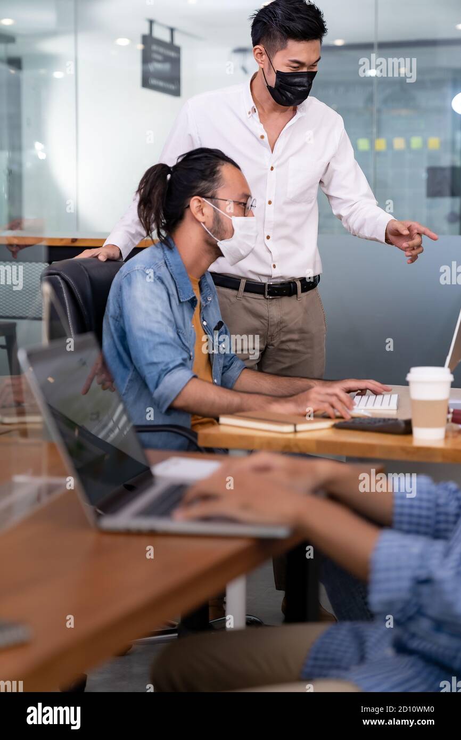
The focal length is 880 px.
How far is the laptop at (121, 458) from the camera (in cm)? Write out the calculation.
Opposite edges: (19, 351), (287, 537)
True span: about 47.6 cm
Apparent span = sqrt((287 - 19)^2 + (537 - 351)^2) = 326 px
Depth = focal length * true span / apparent span = 880 * 47.6 / 326 = 128.5 cm
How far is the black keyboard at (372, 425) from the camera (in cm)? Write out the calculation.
Opposite edges: (335, 423), (411, 428)
True span: about 16.1 cm
Apparent span = sqrt((411 - 335)^2 + (428 - 423)^2) = 76 px
Depth = focal length * true span / apparent span = 880 * 16.1 / 76 = 186.4 cm
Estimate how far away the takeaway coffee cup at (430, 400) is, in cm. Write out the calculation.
Opposite edges: (429, 366), (429, 443)
True span: about 15.6 cm
Apparent span = 443 - 366 = 77 px
Depth = focal length * true span / apparent span = 880 * 15.6 / 77 = 178.3 cm
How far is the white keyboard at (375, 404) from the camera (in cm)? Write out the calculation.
Opposite edges: (354, 404), (398, 404)
True span: about 10.6 cm
Apparent span = 398 - 354 = 44 px
Depth = focal length * true span / apparent span = 880 * 10.6 / 44 = 212.0 cm
